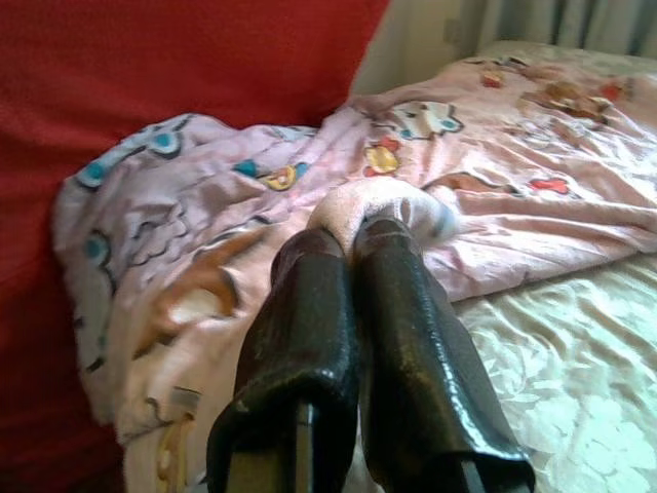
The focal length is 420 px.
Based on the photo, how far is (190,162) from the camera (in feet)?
1.939

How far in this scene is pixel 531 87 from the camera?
100.3 centimetres

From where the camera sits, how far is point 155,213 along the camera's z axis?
55.7 centimetres

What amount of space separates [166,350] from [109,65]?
0.361 meters

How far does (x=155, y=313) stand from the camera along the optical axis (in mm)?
423

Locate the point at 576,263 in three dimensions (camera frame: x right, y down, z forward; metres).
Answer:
(0.339, 0.026, 0.545)

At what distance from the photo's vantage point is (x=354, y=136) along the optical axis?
812 millimetres

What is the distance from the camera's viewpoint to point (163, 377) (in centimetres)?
37.6

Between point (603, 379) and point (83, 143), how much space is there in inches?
27.08

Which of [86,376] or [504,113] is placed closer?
[86,376]

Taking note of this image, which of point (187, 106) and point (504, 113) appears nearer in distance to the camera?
point (187, 106)

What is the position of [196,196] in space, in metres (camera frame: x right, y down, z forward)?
(-0.179, -0.066, 0.572)

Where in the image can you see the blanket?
[385,205]

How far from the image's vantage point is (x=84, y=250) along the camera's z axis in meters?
0.560

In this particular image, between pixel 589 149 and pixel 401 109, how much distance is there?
37.9cm

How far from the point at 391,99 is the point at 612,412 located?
2.474 ft

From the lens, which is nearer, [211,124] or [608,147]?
[211,124]

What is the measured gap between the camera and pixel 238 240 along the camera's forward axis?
507mm
